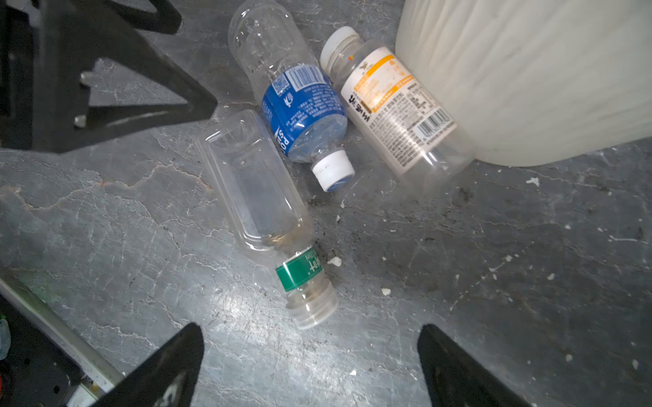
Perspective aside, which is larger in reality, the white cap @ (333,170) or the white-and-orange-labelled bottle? The white-and-orange-labelled bottle
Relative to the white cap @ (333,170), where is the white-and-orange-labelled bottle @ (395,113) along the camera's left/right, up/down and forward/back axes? Right 0.046 metres, up 0.040 metres, back 0.005 metres
